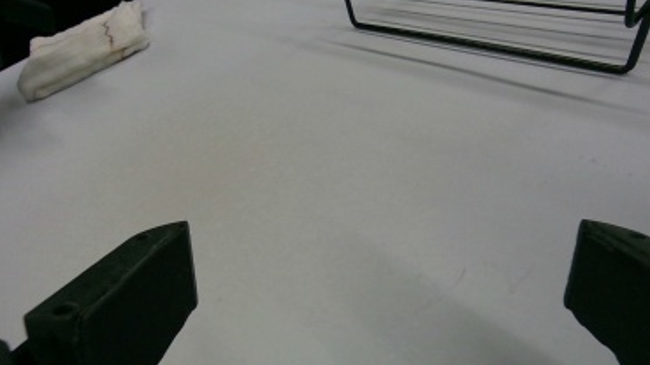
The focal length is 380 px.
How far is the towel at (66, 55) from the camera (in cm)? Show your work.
Real size: about 13.4 cm
Opposite edges: (19, 77), (140, 21)
Size in the image = sqrt((140 - 19)^2 + (77 - 21)^2) = 133 px
Depth = focal length * real size / size in the image = 380 * 13.4 / 133 = 38.3 cm
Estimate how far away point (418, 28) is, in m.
0.284
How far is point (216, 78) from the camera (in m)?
0.318
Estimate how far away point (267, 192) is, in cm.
21.1
